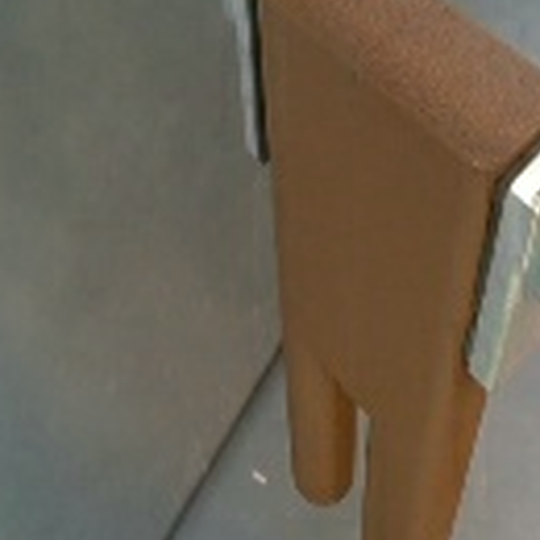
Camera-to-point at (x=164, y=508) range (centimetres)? 27
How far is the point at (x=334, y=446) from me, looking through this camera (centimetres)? 21
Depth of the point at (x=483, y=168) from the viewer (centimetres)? 11
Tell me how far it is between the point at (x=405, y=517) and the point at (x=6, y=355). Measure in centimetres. 15
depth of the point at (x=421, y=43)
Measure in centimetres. 12
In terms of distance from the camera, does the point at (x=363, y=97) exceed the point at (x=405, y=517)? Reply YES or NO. NO
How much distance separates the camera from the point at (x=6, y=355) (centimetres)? 25
